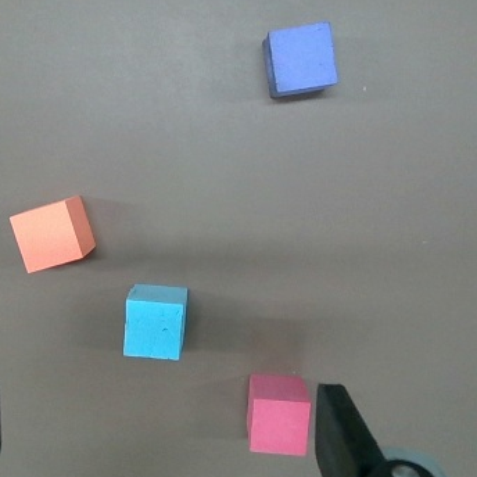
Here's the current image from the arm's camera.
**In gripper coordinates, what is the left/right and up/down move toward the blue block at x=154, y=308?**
3.0 centimetres to the left, 8.6 centimetres down

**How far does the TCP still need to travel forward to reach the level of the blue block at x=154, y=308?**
36.8 centimetres

